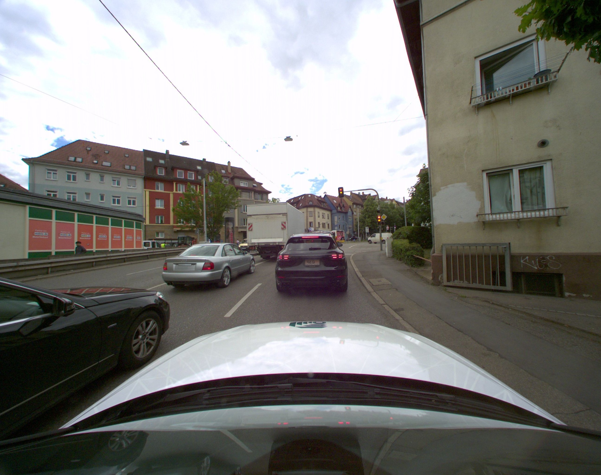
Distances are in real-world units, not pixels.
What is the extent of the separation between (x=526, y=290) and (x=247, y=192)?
54864 millimetres

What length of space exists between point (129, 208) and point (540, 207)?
172 feet

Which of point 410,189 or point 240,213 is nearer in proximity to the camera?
point 410,189

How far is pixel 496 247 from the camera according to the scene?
5.51 m

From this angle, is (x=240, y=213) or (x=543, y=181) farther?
(x=240, y=213)

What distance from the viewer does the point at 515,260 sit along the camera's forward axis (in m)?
5.32

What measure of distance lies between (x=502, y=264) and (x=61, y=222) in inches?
772

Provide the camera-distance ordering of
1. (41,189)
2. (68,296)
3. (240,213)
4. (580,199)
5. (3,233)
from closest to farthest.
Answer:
1. (68,296)
2. (580,199)
3. (3,233)
4. (41,189)
5. (240,213)

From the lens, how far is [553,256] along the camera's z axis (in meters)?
4.96

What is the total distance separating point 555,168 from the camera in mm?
5037

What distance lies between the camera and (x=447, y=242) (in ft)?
20.2

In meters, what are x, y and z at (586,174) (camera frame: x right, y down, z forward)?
(6.00, -1.30, 4.78)

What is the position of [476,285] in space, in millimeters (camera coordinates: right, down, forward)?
(4285, 1202, 5605)

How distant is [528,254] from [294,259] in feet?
17.9

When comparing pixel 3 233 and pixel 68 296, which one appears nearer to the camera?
pixel 68 296

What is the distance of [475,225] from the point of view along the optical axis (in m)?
5.82

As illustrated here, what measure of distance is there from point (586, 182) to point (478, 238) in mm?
2182

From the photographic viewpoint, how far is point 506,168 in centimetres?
554

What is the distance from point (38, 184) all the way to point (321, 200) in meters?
63.8

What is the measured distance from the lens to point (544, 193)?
5.17 metres

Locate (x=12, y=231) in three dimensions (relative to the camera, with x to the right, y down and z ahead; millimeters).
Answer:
(-13473, -196, 10371)

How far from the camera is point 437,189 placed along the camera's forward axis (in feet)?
20.8

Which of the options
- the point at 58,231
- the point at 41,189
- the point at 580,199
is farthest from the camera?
the point at 41,189
